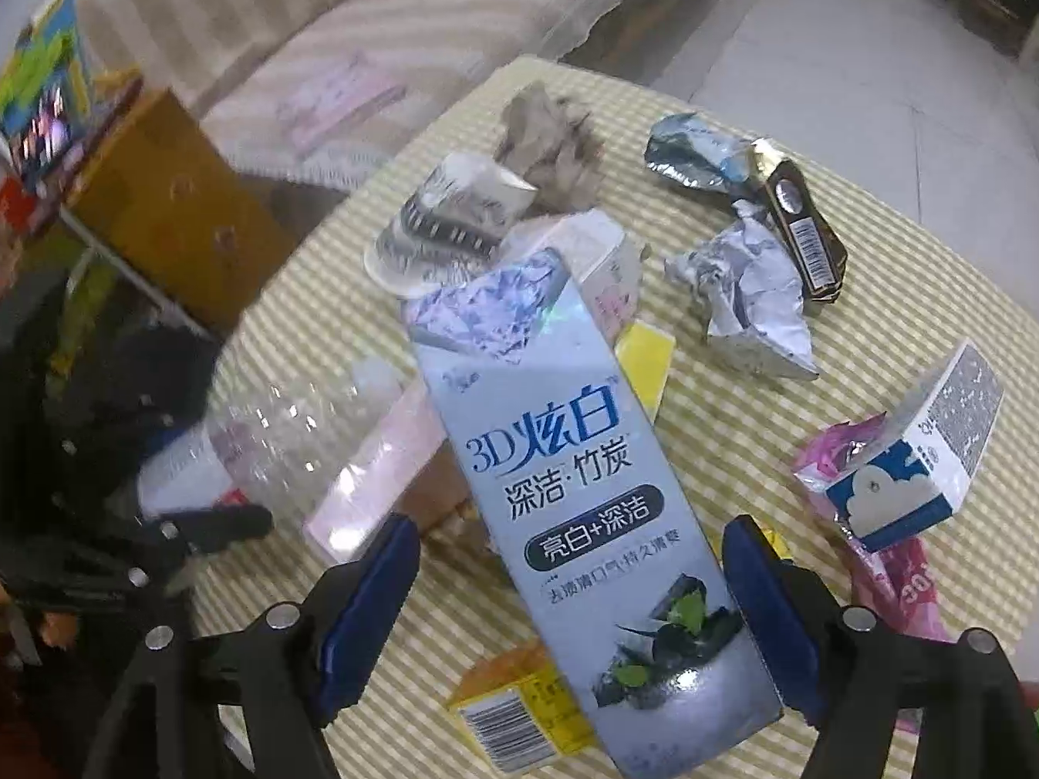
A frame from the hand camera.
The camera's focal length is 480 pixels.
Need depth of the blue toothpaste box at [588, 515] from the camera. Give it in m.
0.099 metres
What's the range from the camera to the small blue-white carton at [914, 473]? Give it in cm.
12.7 centimetres
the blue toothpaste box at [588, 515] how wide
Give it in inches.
1.6 inches
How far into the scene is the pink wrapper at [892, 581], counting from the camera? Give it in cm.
14.7 centimetres
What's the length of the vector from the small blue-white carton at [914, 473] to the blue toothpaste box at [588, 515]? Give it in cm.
11.5 centimetres
